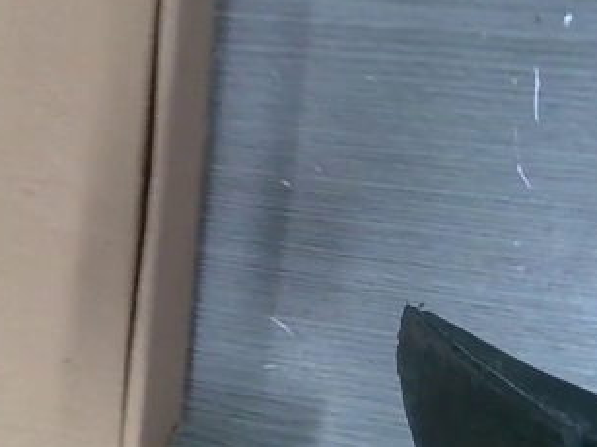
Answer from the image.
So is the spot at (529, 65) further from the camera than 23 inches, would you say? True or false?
false
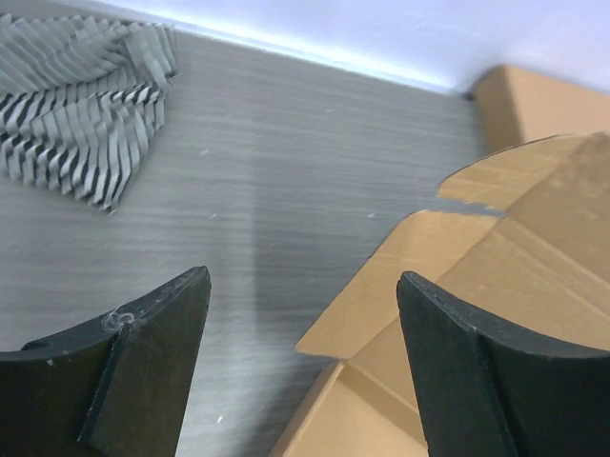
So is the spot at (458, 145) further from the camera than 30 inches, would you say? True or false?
false
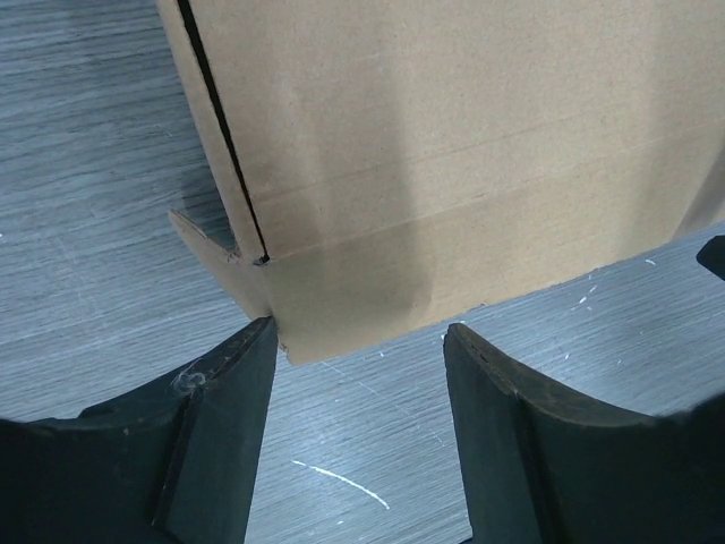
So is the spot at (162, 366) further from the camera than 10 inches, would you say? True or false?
false
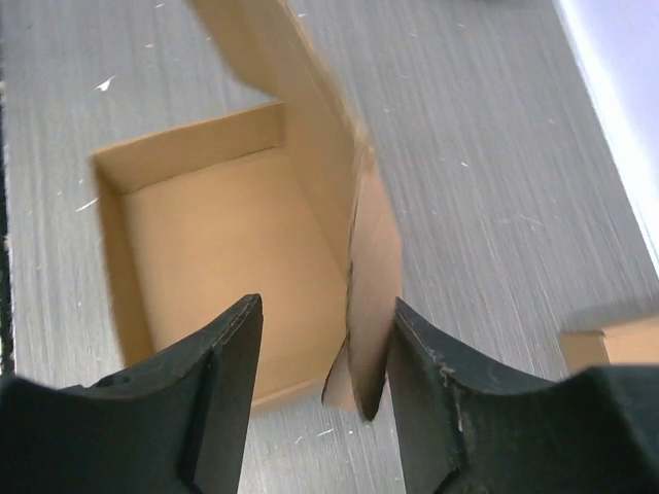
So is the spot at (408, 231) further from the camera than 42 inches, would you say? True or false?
false
